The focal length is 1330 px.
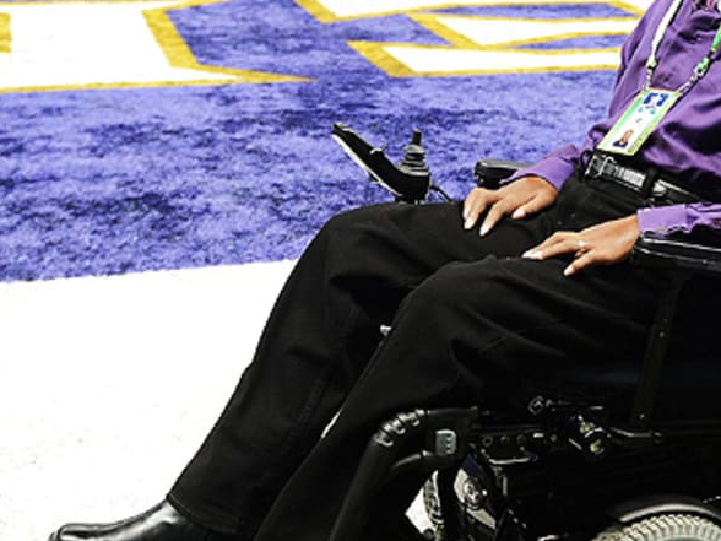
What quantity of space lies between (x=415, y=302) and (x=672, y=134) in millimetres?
612

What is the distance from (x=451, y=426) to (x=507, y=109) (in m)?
4.61

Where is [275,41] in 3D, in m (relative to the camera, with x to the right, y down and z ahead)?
(-0.52, -1.39, 8.07)

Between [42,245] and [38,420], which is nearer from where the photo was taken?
[38,420]

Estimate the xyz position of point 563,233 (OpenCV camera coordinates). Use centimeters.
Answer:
(35, -6, 229)

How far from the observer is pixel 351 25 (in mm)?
8561

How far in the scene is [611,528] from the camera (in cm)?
225

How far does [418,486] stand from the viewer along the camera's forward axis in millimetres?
2230

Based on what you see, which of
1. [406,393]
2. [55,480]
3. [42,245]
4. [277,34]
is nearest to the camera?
[406,393]

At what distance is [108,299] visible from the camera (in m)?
4.27

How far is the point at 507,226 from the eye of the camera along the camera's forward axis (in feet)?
8.55

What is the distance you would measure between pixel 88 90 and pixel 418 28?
2.49 m

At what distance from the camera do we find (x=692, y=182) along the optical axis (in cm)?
238

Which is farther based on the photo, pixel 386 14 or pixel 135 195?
pixel 386 14

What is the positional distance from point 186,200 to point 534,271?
10.6 feet

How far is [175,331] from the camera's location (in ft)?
13.2

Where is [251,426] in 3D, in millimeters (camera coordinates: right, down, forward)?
(-186, 269, 2351)

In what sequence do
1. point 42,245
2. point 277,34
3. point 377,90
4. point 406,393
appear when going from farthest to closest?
point 277,34 → point 377,90 → point 42,245 → point 406,393

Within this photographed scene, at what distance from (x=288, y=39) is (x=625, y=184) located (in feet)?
19.3

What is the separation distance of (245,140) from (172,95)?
0.90 metres

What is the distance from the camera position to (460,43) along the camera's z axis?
8.11 m

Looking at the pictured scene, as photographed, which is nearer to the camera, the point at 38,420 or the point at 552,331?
the point at 552,331

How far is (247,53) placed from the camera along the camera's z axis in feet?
25.4
